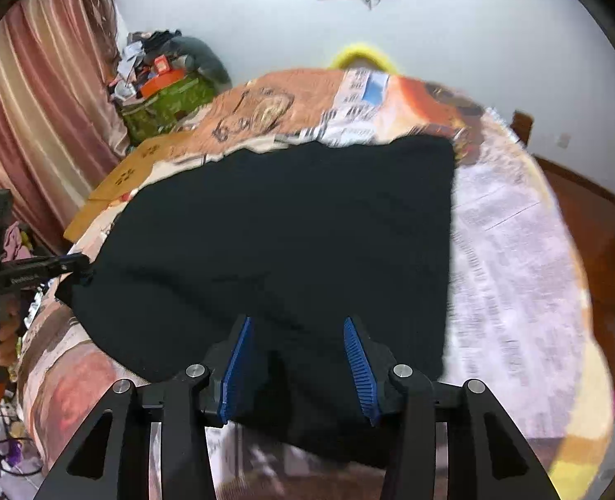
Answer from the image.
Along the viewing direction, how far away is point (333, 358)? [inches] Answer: Around 5.2 in.
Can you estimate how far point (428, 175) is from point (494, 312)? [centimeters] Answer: Around 14.0 cm.
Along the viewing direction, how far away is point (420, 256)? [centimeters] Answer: Around 16.9 cm.
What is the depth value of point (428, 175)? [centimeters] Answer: Around 21.7 cm.
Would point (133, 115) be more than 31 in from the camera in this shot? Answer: Yes.
